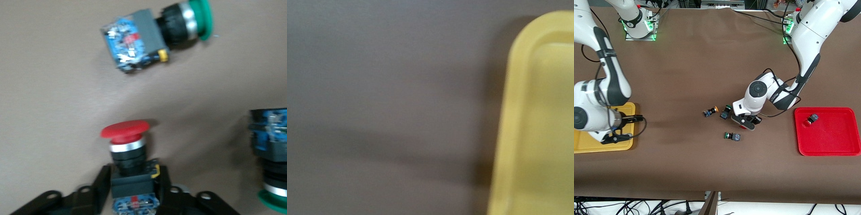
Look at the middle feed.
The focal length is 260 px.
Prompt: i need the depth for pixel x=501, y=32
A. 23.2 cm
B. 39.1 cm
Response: A

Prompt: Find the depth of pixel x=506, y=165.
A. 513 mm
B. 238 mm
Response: B

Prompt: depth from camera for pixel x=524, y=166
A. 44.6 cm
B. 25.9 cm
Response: B

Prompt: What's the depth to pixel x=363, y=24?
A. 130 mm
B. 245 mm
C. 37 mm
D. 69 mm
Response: B

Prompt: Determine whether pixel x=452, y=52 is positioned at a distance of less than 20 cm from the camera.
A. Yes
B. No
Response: B

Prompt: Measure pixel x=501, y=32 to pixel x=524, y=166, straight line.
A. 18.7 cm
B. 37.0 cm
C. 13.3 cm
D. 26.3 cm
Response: C

